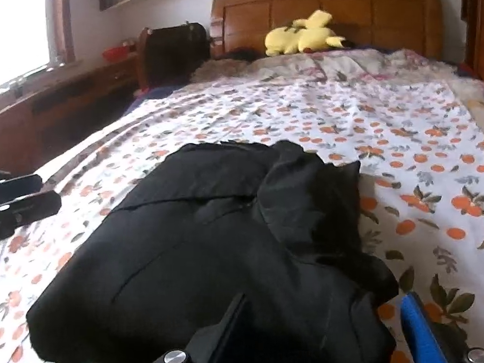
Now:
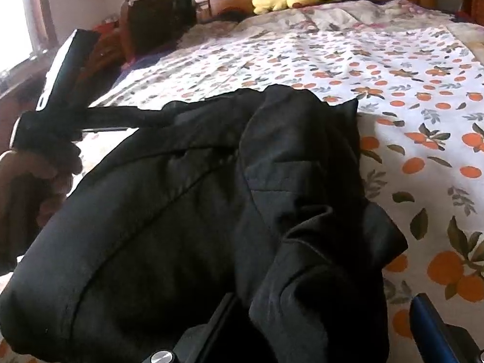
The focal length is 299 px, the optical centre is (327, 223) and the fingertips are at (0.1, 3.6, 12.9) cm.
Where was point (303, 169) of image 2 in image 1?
[314, 218]
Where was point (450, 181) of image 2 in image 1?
[436, 242]
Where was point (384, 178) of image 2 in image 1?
[379, 237]
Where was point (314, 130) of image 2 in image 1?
[321, 189]
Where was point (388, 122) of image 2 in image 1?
[386, 184]
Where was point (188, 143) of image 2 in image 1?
[212, 191]
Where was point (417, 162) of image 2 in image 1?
[409, 223]
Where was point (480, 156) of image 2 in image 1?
[466, 218]
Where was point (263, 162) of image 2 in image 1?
[278, 209]
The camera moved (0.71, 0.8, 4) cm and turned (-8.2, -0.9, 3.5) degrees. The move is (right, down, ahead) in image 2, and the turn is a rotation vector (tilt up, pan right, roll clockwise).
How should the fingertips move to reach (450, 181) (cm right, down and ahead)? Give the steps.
In image 1: (436, 242)
Lens distortion: too large to triangulate
Depth ≈ 23.7 cm
Right of the camera ≈ 10.4 cm
Down from the camera ≈ -3.5 cm
From the fingertips = (right, down, depth) - fingertips = (10.4, -3.5, 23.7) - (0.1, 3.6, 12.9) = (10.3, -7.1, 10.8) cm
Would closing now pinch that exact spot? no
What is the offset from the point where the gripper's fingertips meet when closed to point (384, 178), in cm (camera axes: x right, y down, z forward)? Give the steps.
In image 1: (379, 237)
Lens distortion: too large to triangulate
Depth ≈ 25.6 cm
Right of the camera ≈ 5.0 cm
Down from the camera ≈ -4.0 cm
From the fingertips = (right, down, depth) - fingertips = (5.0, -4.0, 25.6) - (0.1, 3.6, 12.9) = (4.9, -7.6, 12.7) cm
Would closing now pinch that exact spot? no
